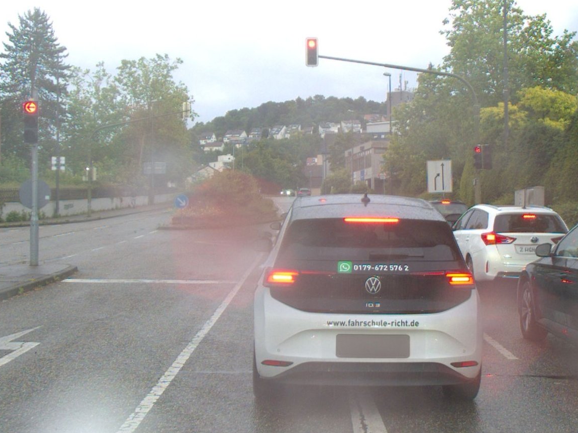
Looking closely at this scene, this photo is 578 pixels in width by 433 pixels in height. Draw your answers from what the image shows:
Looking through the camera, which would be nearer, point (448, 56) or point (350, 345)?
point (350, 345)

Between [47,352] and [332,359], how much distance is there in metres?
3.78

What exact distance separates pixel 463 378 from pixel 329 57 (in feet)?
80.2

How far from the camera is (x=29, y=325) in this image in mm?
9946

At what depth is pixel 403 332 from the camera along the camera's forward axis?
5.73m

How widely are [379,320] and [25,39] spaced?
81564 mm

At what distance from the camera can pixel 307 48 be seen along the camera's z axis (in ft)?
95.4

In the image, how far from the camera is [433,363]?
569 centimetres

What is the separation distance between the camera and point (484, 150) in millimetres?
28691

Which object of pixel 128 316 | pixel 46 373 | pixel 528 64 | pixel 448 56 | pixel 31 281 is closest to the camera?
pixel 46 373

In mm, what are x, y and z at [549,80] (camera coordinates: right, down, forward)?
(18194, -9040, 55928)

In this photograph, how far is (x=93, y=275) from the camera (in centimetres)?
1601

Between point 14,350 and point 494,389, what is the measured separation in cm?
484

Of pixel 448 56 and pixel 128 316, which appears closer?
pixel 128 316

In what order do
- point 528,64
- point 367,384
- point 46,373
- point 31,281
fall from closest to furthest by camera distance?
point 367,384 < point 46,373 < point 31,281 < point 528,64

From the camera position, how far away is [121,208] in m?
66.8

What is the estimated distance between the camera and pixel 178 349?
8413 mm

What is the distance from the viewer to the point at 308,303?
227 inches

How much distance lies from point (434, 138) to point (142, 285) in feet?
116

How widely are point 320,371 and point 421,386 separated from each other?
738 millimetres

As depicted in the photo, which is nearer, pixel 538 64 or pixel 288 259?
pixel 288 259

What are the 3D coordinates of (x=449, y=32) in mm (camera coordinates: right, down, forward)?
(11116, -12219, 55996)

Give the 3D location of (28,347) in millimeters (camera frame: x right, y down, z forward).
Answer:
(-2664, 1279, 8548)
